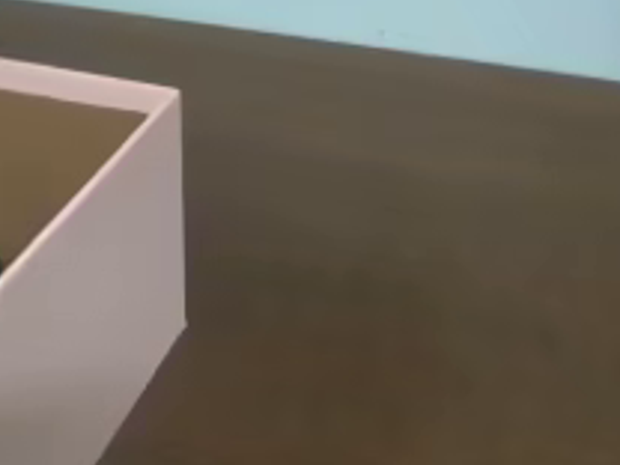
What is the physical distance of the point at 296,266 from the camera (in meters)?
0.428

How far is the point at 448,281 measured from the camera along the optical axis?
424 mm

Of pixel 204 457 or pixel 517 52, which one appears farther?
pixel 517 52

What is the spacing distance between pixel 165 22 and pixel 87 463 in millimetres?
401

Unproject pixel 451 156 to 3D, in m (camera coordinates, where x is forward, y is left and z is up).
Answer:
(0.517, -0.074, 0.040)

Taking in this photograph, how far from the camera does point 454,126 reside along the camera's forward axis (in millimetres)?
547

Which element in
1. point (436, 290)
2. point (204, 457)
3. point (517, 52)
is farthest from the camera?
point (517, 52)

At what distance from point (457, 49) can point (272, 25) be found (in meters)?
0.123

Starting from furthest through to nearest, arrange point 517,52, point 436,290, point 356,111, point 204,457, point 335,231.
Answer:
point 517,52
point 356,111
point 335,231
point 436,290
point 204,457

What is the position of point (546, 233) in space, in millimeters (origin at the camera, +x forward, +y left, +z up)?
(461, -109, 0)

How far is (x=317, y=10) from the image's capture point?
63.2cm

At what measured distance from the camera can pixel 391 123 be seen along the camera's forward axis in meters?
0.546

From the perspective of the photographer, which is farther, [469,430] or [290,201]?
[290,201]

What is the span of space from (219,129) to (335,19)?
0.490ft

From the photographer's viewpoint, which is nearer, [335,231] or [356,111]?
[335,231]

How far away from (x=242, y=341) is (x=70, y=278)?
0.120 meters

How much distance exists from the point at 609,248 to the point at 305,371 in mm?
167

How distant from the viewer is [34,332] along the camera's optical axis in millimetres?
257

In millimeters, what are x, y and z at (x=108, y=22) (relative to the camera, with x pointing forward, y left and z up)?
(648, 138, 143)

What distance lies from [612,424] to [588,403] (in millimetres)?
12

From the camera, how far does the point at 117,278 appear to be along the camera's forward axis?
1.008ft

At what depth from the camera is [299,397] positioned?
0.359 metres

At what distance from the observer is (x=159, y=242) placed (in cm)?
33.8
